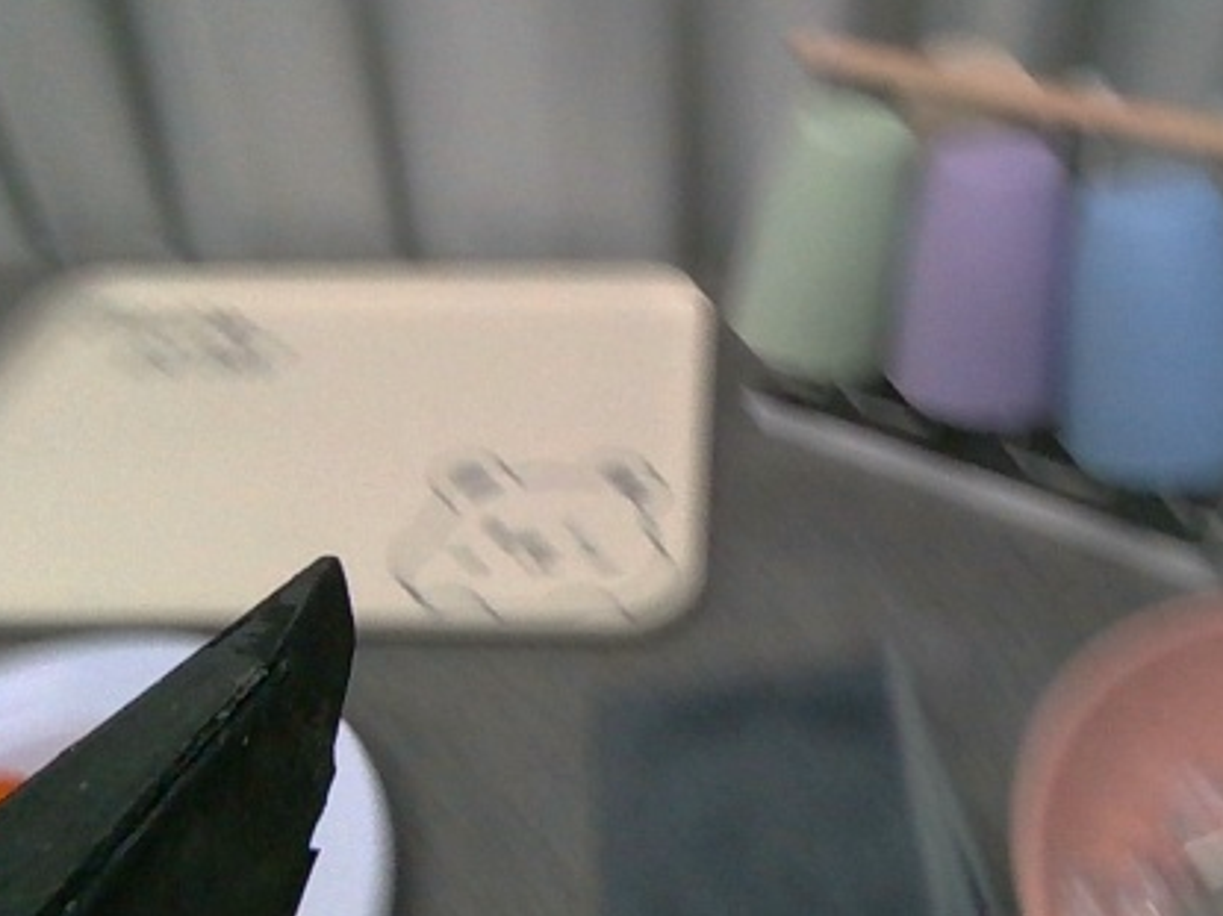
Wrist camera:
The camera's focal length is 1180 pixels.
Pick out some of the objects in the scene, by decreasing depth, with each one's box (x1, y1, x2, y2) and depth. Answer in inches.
green cup: [728, 85, 917, 386], 20.6 in
purple cup: [887, 130, 1070, 433], 19.0 in

